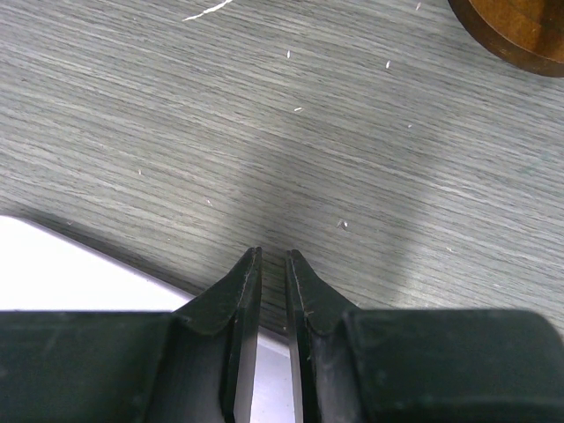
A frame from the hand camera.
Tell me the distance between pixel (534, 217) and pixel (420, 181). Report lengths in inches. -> 1.9
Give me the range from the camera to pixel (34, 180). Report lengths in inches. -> 6.5
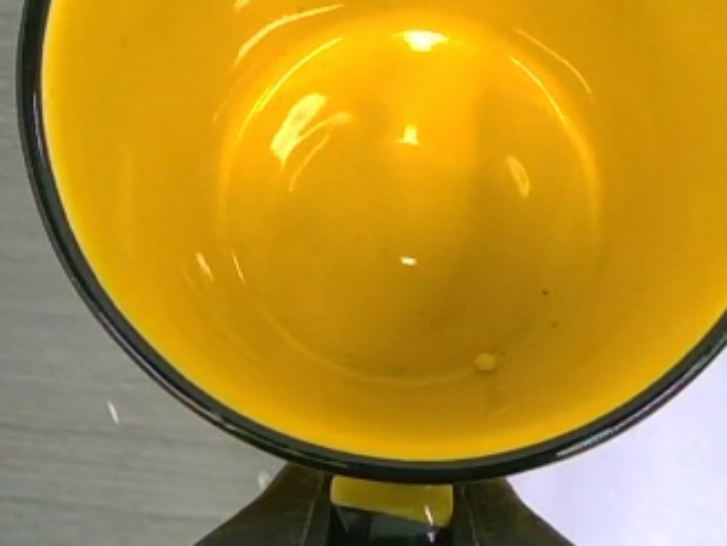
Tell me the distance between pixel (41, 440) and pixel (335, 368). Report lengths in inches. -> 7.6
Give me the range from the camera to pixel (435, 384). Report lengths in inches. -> 5.6
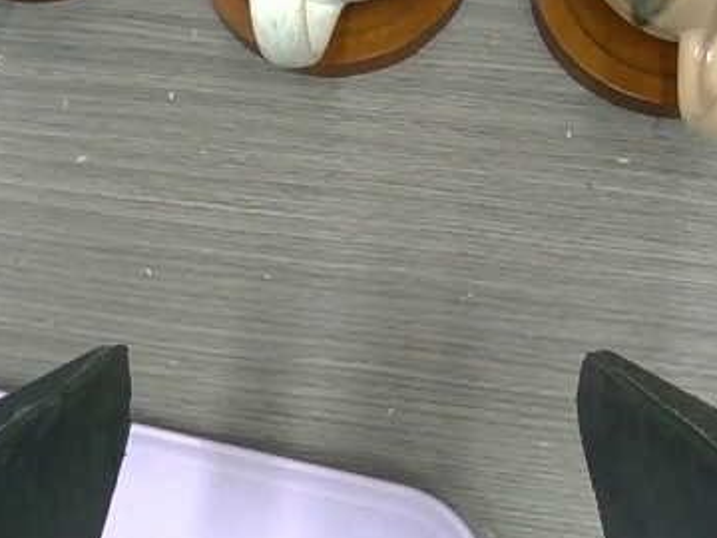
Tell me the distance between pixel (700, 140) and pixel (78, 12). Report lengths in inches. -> 9.7
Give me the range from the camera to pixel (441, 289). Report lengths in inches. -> 11.0
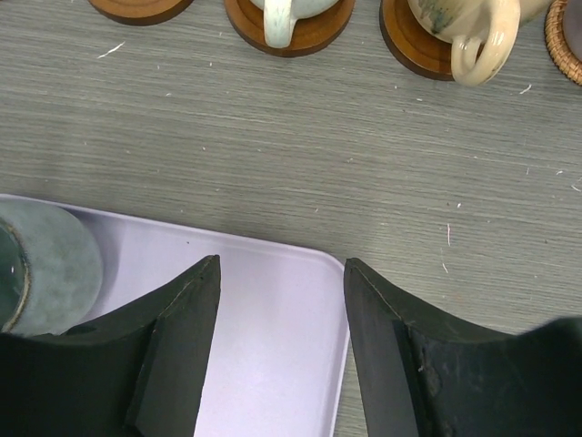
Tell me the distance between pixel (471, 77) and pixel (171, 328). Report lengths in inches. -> 9.3
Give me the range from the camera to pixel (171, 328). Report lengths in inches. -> 3.5
